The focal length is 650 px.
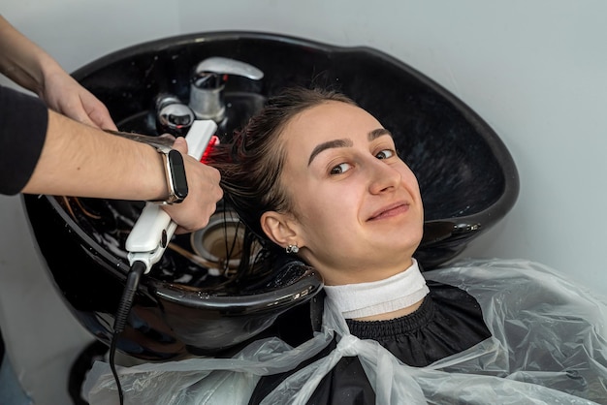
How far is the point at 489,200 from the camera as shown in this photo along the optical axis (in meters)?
1.18

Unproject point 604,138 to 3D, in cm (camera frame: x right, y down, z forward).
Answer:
(52, -11, 113)

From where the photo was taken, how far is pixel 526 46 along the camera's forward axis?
1207 mm

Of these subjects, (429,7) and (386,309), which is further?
(429,7)

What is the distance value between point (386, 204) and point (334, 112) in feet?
0.62

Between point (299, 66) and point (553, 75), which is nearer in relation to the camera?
point (553, 75)

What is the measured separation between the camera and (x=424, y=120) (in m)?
1.32

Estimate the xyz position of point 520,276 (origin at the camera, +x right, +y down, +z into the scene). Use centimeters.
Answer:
(39, 13, 116)

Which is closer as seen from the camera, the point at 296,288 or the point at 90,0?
the point at 296,288

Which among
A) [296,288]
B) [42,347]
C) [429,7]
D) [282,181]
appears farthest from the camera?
[42,347]

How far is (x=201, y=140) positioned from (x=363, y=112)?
0.91 feet

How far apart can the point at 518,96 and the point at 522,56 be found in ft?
0.25

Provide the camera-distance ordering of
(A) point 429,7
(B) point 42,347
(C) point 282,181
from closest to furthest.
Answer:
(C) point 282,181 → (A) point 429,7 → (B) point 42,347

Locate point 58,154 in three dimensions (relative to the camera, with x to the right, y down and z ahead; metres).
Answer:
(-0.27, -0.05, 0.72)

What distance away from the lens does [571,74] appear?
1.16 meters

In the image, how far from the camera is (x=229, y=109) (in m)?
1.38

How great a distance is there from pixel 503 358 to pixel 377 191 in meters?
0.34

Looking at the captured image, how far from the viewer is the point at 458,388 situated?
0.95m

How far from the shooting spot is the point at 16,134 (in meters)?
0.68

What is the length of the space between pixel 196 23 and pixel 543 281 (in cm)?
95

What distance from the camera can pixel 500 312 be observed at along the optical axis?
3.66ft

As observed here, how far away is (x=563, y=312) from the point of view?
1108 millimetres

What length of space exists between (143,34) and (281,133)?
56cm
